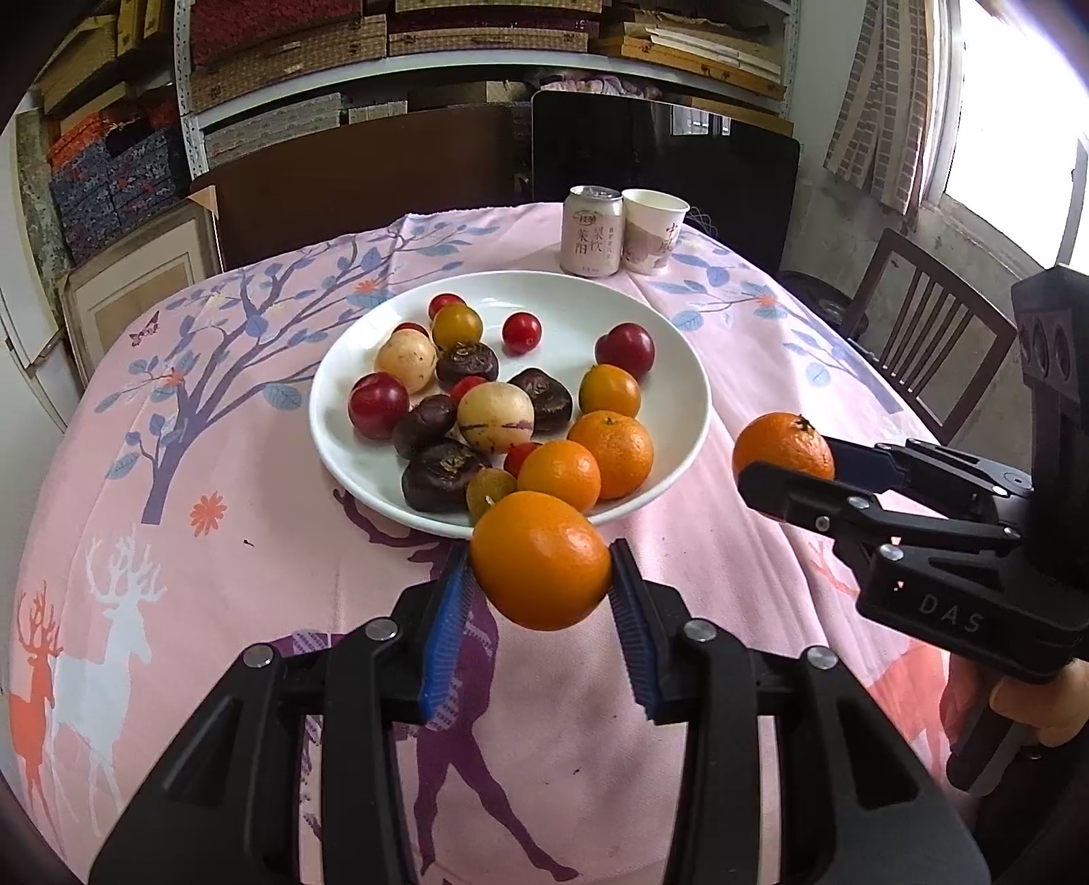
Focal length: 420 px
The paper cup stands 7.8cm high.
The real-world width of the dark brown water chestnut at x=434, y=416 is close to 2.2cm.
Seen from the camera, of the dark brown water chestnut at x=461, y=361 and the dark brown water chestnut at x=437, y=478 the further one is the dark brown water chestnut at x=461, y=361.
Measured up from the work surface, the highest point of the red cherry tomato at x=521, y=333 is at 2.9cm.
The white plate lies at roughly 33.6cm from the camera.
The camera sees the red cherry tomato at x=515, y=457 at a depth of 20.6cm.
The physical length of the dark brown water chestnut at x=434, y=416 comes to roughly 4.1cm.
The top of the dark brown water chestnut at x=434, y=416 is 4.2cm above the work surface.
